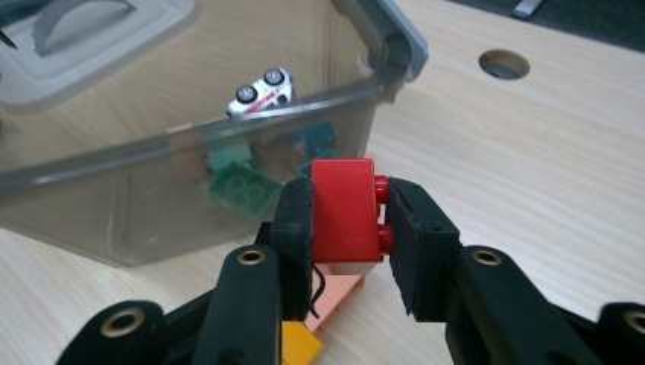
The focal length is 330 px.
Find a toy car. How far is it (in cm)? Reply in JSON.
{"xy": [270, 92], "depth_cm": 26.7}
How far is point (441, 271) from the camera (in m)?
0.07
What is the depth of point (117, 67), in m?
0.37
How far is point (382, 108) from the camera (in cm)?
31.2
